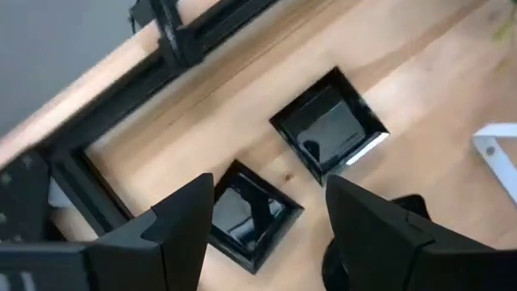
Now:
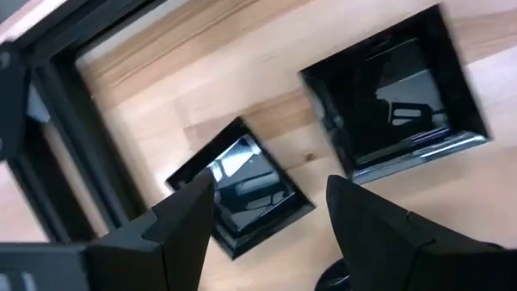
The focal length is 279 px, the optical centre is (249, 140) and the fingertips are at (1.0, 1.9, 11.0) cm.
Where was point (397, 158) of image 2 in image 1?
[344, 159]
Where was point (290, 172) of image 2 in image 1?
[280, 189]
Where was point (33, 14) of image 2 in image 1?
[52, 120]
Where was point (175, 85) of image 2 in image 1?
[175, 151]
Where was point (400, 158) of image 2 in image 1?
[345, 158]
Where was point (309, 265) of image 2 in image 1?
[311, 259]
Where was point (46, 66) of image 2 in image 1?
[66, 159]
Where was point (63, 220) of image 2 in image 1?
out of view
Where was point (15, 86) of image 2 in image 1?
[38, 182]
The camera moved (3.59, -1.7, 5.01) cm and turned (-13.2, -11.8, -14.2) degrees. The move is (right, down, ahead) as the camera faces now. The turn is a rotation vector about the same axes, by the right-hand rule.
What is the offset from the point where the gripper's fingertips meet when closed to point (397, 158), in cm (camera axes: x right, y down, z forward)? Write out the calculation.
Match in image 1: (344, 159)
Lens distortion: small
Corrected for the turn = (344, 159) rotated by (13.2, 11.8, 14.2) degrees = (413, 126)
Shift in y = 126 − 158 = -32 px
Pixels from centre = 126 − 140 = -14 px
Depth = (focal length × move down − pixels from centre × move ahead) / shift = (279 × (-1.7) − (-14) × 5.01) / (-32) = (-474.3 − (-70.14)) / (-32) = -404.16 / (-32) = 12.6 cm
Right of the camera = (x − centre x) × depth / focal length = (397 − 249) × 12.6 / 279 = 6.7 cm
Down from the camera = (y − centre y) × depth / focal length = (158 − 140) × 12.6 / 279 = 0.8 cm
From the fingertips = (right, down, depth) − fingertips = (6.7, 0.8, 12.6) − (1.0, 1.9, 11.0) = (5.7, -1.1, 1.6) cm
Would closing now pinch that exact spot? no
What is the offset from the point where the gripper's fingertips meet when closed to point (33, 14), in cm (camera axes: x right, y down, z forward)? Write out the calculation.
Match in image 1: (52, 120)
Lens distortion: small
Corrected for the turn = (52, 120) rotated by (13.2, 11.8, 14.2) degrees = (137, 20)
Shift in x = 137 − 33 = 104 px
Pixels from centre = 137 − 249 = -112 px
Depth = (focal length × move right − pixels from centre × move ahead) / shift = (279 × 3.59 − (-112) × 5.01) / 104 = (1001.61 − (-561.12)) / 104 = 1562.73 / 104 = 15.0 cm
Right of the camera ≈ -11.8 cm
Down from the camera ≈ -6.9 cm
From the fingertips = (right, down, depth) − fingertips = (-11.8, -6.9, 15.0) − (1.0, 1.9, 11.0) = (-12.8, -8.8, 4.0) cm
Would closing now pinch that exact spot? no
